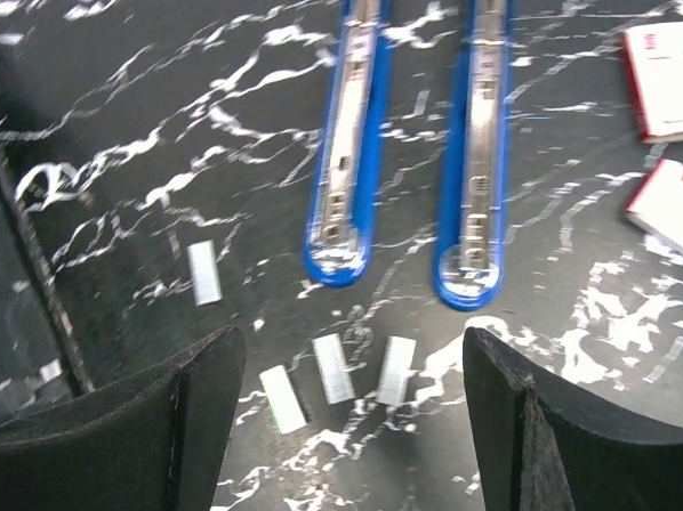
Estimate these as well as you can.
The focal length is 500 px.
From the end effector fingertips to the strip at (283, 402) it is 12.5 centimeters.
With the gripper as reference, the small red-and-white box at (669, 71) sits to the right.
In this image, the depth of the small red-and-white box at (669, 71) is roughly 28.1 centimeters.
